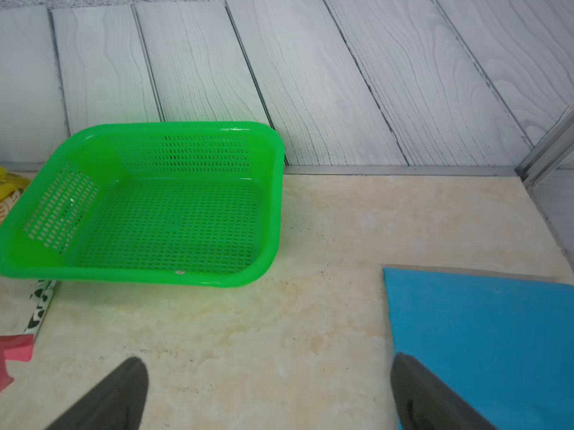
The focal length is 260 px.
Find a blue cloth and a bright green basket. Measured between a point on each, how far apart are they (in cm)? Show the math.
Blue cloth: pixel (514, 341), depth ≈ 30.1 cm
Bright green basket: pixel (150, 202), depth ≈ 46.9 cm
Gap across the image ≈ 52.3 cm
Depth gap = 46.9 - 30.1 = 16.8 cm
Distance = sqrt(gap across the image^2 + depth gap^2) = sqrt(52.3^2 + 16.8^2) = 54.9 cm
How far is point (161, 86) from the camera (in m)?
0.420
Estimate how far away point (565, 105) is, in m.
0.359
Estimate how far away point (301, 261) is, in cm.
39.2
